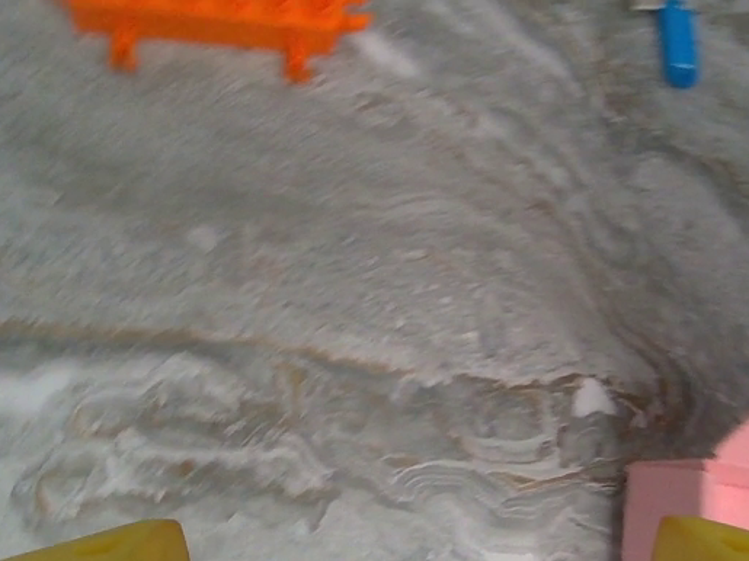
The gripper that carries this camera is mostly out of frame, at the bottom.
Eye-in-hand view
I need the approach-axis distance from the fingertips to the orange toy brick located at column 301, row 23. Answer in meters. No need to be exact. Around 0.18 meters.
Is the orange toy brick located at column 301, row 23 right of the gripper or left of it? Left.
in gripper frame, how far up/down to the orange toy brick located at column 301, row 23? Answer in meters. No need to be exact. 0.09 meters up.
